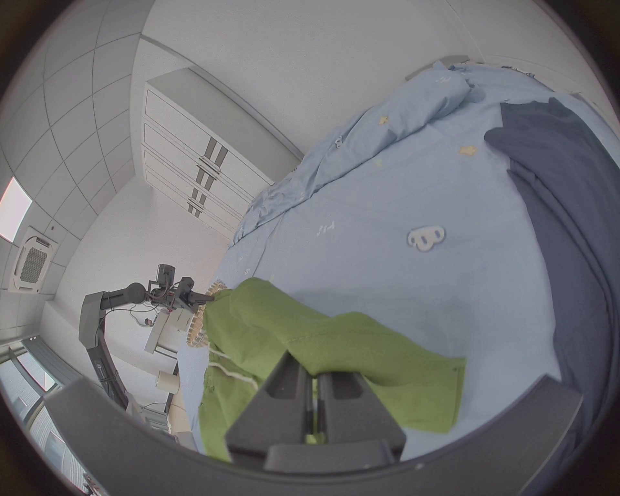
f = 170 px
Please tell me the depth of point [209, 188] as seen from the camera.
1.556 m
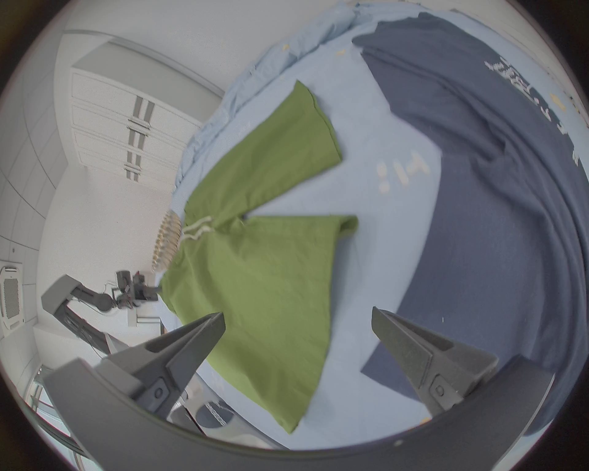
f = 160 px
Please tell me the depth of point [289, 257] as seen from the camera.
0.147 m
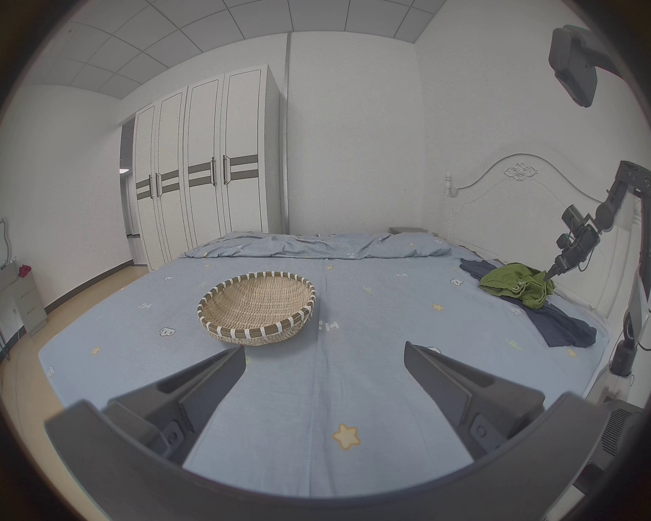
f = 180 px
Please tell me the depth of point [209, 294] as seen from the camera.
0.386 m
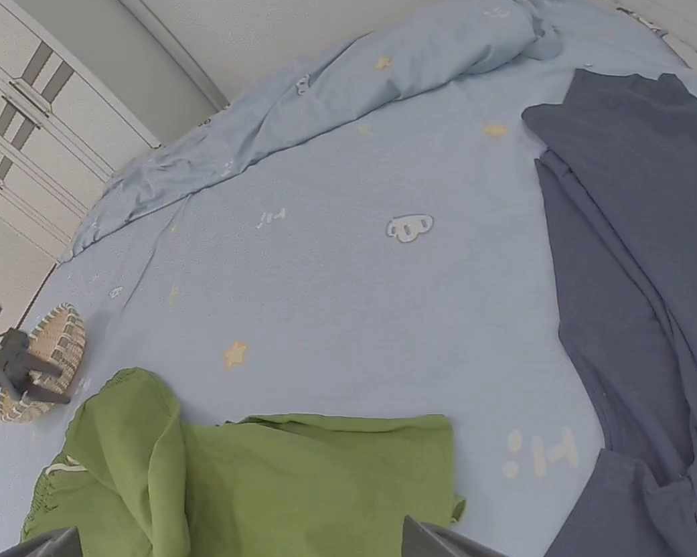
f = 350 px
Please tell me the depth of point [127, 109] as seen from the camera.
1.166 m
